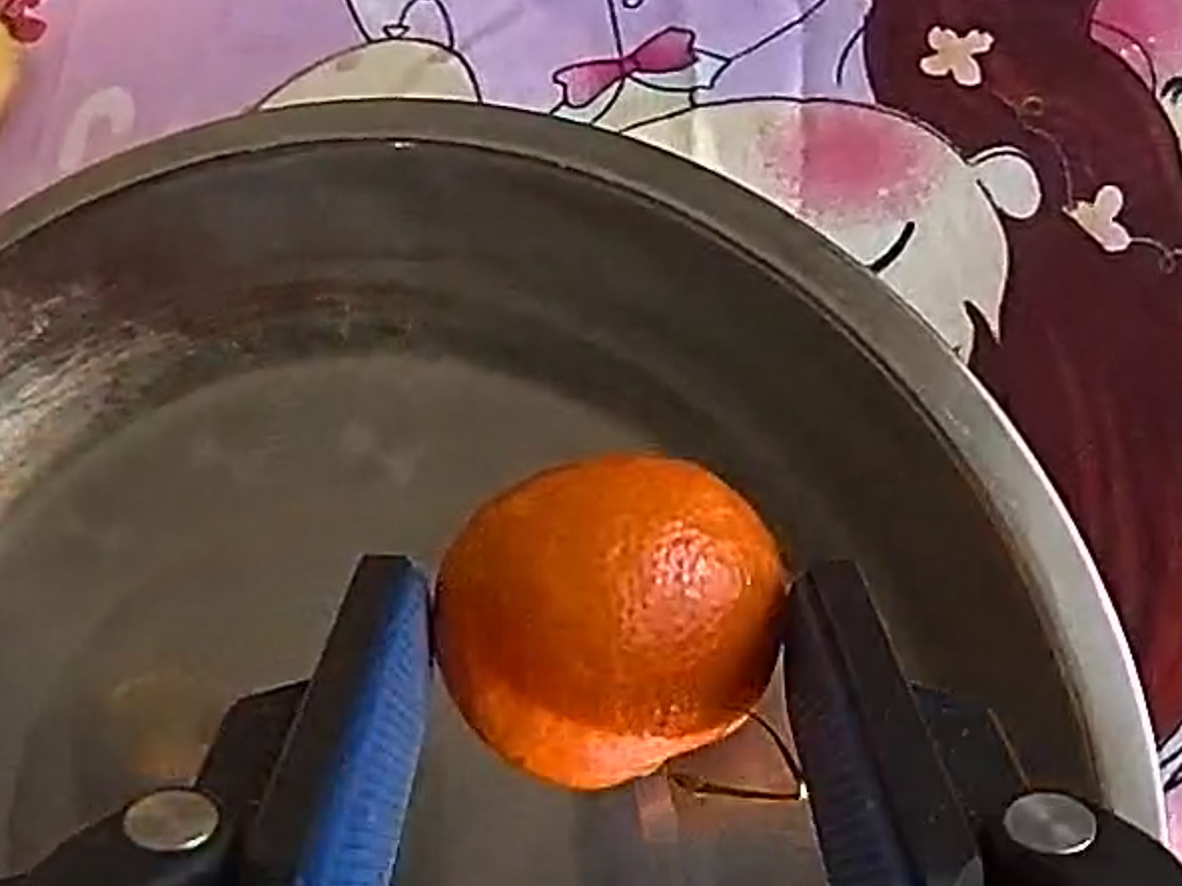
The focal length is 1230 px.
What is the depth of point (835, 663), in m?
0.10
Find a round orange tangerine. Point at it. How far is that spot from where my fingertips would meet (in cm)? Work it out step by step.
Where the fingertips would meet: at (605, 605), depth: about 12.9 cm
Round orange tangerine: at (615, 585), depth: about 11.3 cm
Ahead = object depth - fingertip depth = 11.3 - 12.9 = -1.6 cm
Right of the fingertips: about 0.1 cm
Down from the fingertips: about -0.7 cm
Distance = sqrt(ahead^2 + right^2 + down^2) = sqrt((-1.6)^2 + 0.1^2 + (-0.7)^2) = 1.7 cm
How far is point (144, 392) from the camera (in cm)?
21.0
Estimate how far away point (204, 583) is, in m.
0.20
